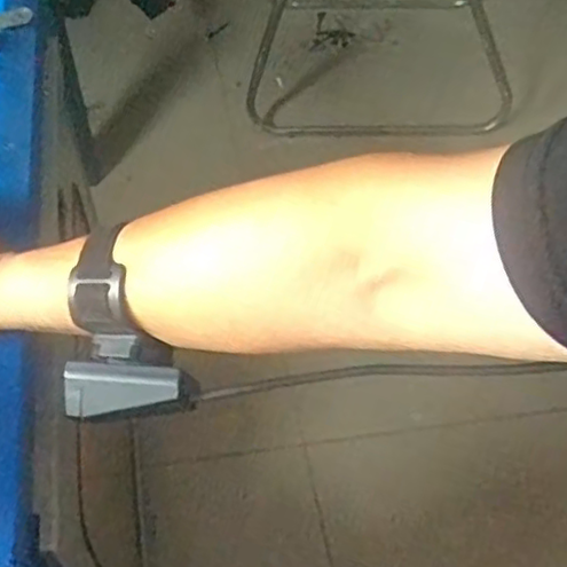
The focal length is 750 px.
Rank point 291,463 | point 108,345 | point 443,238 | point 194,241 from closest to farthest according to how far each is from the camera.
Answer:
1. point 443,238
2. point 194,241
3. point 108,345
4. point 291,463

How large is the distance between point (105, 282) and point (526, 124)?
1656mm

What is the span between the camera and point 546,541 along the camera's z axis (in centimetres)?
118.4

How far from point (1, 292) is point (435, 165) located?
251mm

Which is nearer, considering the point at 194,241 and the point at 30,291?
the point at 194,241

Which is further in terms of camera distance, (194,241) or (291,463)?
(291,463)

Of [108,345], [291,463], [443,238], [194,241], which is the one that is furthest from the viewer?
[291,463]

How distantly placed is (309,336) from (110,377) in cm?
11.5

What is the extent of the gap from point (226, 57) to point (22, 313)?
5.153ft

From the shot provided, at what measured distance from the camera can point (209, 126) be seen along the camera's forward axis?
1.659 metres

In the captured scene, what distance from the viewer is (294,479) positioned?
117.2 centimetres

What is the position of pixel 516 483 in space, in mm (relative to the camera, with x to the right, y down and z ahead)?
(315, 268, 1168)

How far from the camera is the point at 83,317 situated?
40.3 cm

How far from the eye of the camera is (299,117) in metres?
2.168

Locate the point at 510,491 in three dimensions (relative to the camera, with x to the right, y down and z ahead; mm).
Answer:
(307, 280, 1170)

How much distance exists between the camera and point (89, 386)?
409mm

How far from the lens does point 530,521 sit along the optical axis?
3.877ft

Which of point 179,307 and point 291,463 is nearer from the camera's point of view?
point 179,307

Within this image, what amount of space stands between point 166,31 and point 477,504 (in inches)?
49.40

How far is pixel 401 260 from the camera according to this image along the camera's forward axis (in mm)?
330

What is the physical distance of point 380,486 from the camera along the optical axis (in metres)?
1.177

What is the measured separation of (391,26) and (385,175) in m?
1.937

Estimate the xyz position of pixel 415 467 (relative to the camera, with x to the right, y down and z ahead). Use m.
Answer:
(0.180, 0.254, 1.171)
